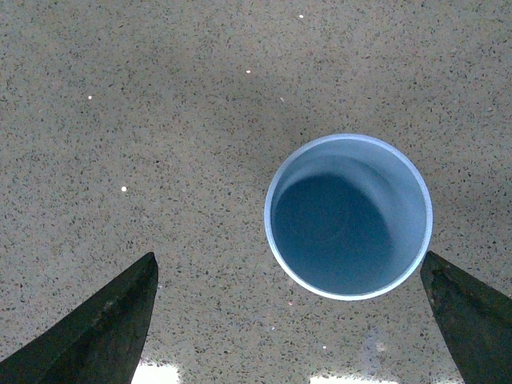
Before the grasp: does the cup fit within a 18 cm grip aperture? Write 1 for yes and 0 for no. 1
